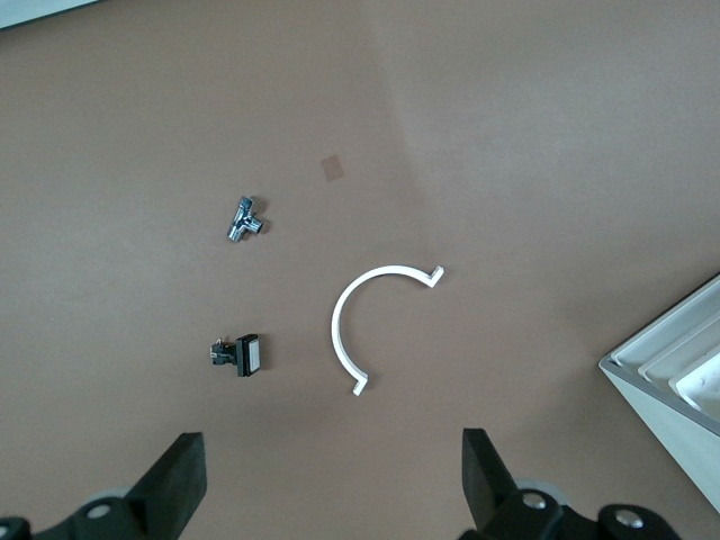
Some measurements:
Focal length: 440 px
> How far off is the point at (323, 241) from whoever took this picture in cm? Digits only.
57.2
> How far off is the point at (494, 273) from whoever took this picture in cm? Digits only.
56.4
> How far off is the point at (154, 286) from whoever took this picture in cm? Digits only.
58.9
